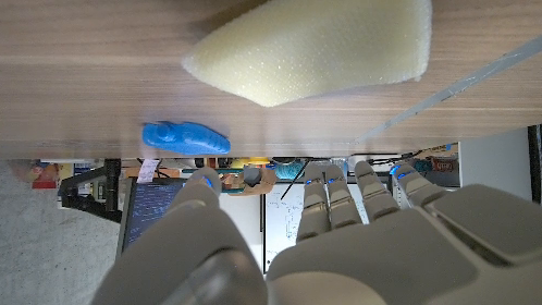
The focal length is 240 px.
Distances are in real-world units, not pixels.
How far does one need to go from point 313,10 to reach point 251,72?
4.5 centimetres

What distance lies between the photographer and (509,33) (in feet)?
0.40

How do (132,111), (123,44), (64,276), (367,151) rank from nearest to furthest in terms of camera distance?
1. (123,44)
2. (132,111)
3. (367,151)
4. (64,276)

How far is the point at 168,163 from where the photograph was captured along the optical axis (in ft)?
4.07

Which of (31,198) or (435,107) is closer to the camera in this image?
(435,107)

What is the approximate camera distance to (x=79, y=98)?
9.29 inches

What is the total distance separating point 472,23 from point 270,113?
0.629ft

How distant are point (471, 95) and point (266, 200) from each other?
2122mm

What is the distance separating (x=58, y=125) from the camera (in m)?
0.35

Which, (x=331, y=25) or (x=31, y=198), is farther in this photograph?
(x=31, y=198)

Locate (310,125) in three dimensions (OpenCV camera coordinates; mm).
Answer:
(57, -34, 335)

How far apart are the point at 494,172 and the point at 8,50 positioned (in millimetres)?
1889

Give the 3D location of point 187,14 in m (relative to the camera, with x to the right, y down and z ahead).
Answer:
(-0.038, -0.058, 0.118)

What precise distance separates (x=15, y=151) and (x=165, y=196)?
42.4 centimetres

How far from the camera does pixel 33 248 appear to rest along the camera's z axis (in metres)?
1.15

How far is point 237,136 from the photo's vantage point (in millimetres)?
424

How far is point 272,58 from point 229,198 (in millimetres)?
2520

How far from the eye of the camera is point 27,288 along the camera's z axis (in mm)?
1118

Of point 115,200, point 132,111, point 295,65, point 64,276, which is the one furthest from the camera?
point 64,276

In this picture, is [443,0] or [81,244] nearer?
[443,0]

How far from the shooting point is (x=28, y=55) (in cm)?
15.9

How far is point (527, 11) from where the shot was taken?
105 mm

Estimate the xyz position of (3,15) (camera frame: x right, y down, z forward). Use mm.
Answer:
(-122, -57, 125)
